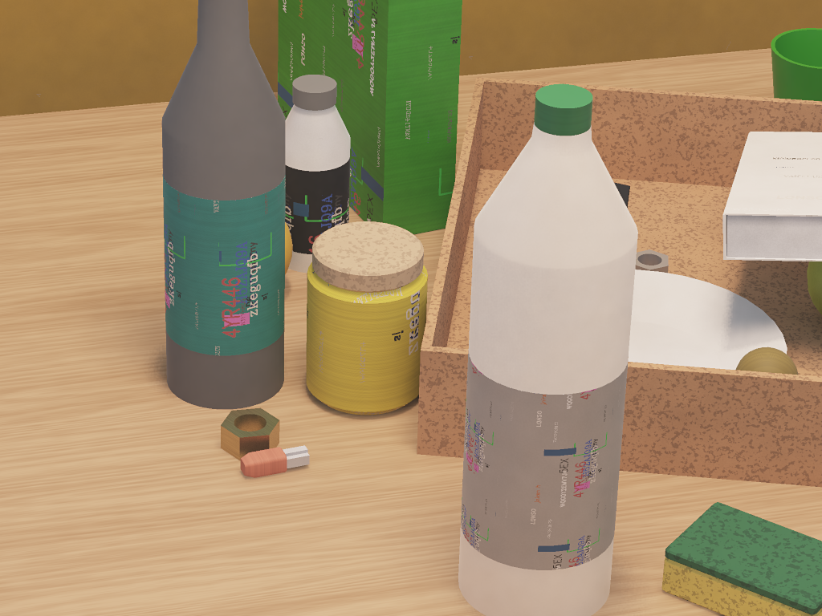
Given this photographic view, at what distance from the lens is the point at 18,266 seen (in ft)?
6.167

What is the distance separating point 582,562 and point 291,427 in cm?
26.6

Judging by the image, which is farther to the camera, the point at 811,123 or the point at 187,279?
the point at 811,123

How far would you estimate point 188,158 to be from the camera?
1.642 meters

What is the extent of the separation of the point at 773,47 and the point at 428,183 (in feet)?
1.020

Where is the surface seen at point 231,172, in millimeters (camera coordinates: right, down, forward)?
(-109, -82, 1641)

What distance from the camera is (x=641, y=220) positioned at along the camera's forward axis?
1.960m

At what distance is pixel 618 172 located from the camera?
201.3cm

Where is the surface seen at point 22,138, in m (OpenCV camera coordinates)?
(-0.295, -0.129, 2.054)

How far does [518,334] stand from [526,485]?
0.310ft

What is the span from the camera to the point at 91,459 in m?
1.670

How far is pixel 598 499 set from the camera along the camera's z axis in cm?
150.2

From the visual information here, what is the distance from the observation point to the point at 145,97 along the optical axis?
219.8cm

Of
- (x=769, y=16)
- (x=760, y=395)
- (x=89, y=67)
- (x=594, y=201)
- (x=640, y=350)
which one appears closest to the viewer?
(x=594, y=201)

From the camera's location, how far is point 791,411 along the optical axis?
1642 millimetres

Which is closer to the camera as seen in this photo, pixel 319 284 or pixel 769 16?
pixel 319 284

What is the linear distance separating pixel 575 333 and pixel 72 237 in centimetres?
58.5
